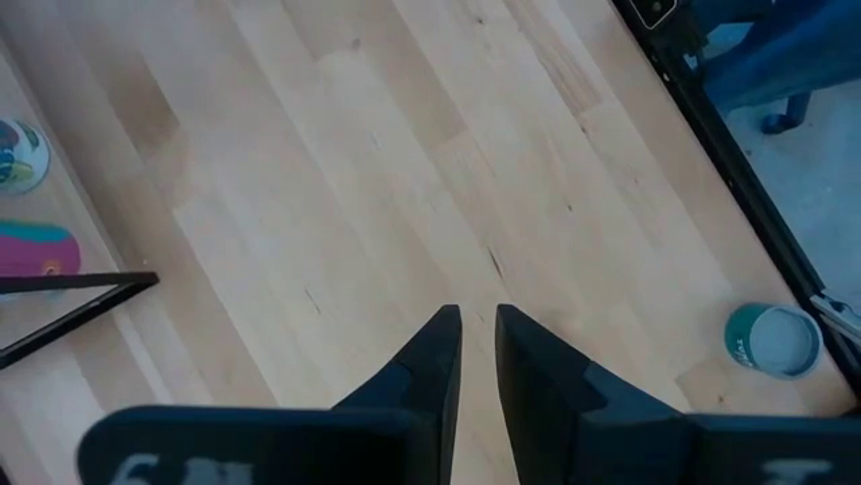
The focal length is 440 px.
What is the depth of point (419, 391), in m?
0.063
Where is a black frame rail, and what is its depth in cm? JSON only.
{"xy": [129, 283], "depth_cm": 36.1}
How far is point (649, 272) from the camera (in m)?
0.413
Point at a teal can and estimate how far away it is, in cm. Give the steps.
Location: (772, 336)
Opposite edges: (762, 371), (786, 306)
Apparent size = √((786 - 762)² + (371 - 306)²) = 69 px
Actual size ≈ 6.1 cm
Depth = focal length × actual size / apparent size = 440 × 6.1 / 69 = 38.9 cm
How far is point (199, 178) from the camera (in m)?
0.409
